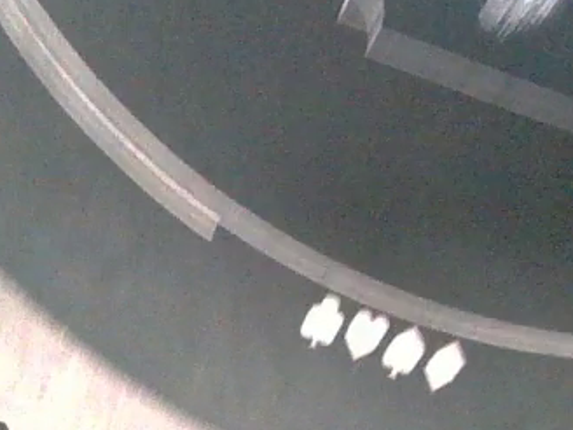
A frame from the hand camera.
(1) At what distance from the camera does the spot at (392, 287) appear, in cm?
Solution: Approximately 17.1 centimetres.
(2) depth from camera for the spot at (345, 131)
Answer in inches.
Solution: 6.7 inches or so.
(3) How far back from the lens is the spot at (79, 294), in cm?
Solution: About 17.4 centimetres.
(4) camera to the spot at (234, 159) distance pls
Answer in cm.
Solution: Somewhere near 17.1 centimetres.
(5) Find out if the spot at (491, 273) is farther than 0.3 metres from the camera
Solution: no
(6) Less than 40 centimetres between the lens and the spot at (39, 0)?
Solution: yes
